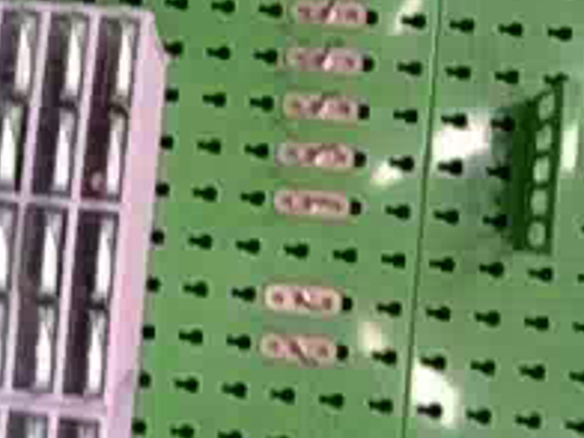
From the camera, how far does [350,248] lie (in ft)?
2.507

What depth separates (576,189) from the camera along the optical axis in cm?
78.0

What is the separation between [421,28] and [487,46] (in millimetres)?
76

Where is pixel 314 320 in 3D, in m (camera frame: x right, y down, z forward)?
(0.023, 0.116, 0.754)

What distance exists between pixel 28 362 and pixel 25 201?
0.482 ft

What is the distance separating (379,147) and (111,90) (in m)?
0.326

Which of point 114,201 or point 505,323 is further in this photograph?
point 505,323

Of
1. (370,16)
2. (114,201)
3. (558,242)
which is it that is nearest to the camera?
(114,201)

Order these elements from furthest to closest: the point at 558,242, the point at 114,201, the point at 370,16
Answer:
the point at 370,16 > the point at 558,242 > the point at 114,201

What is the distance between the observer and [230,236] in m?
0.748

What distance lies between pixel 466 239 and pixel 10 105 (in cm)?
51.6

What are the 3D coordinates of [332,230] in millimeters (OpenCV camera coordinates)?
(43, 14, 758)

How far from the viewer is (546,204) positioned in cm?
71.6

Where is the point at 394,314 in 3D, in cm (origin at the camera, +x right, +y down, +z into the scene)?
(11.5, 11.1, 77.5)

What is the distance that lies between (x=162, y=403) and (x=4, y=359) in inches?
9.22

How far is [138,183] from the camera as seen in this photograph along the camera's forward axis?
62.5 cm

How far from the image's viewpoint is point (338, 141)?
2.489 feet

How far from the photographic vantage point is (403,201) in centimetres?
76.5

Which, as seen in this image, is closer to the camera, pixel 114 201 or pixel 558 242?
pixel 114 201

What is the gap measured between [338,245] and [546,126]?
265 millimetres

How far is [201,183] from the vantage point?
2.446ft

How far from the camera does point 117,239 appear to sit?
568 millimetres
